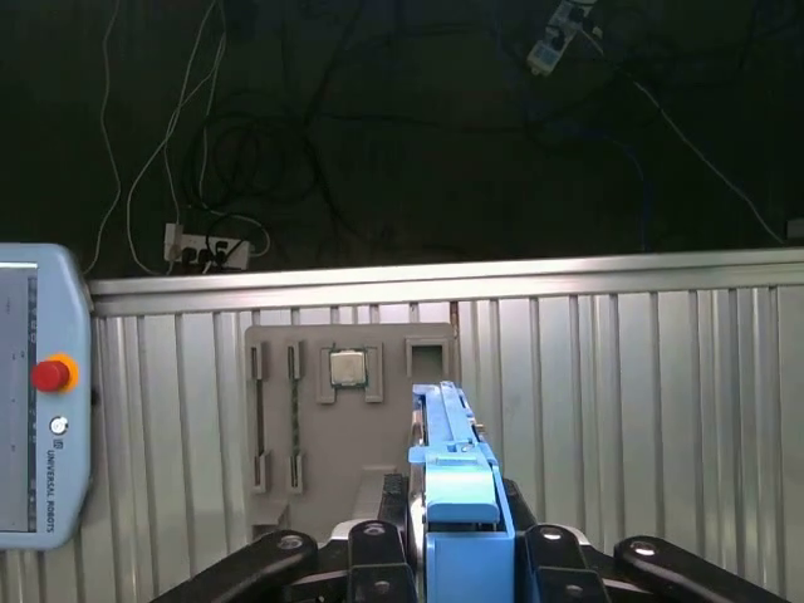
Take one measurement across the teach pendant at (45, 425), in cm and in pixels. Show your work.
Actual size ~ 29.1 cm
Edge pixels: (45, 244), (45, 549)
Apparent size = 549 - 244 = 305 px
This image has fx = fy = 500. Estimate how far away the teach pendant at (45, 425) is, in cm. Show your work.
Distance = focal length * actual size / apparent size = 500 * 29.1 / 305 = 47.7 cm
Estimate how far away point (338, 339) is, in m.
0.485
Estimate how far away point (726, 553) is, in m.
0.496
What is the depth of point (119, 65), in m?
1.322
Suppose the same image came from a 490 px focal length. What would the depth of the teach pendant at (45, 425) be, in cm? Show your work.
Distance = focal length * actual size / apparent size = 490 * 29.1 / 305 = 46.8 cm
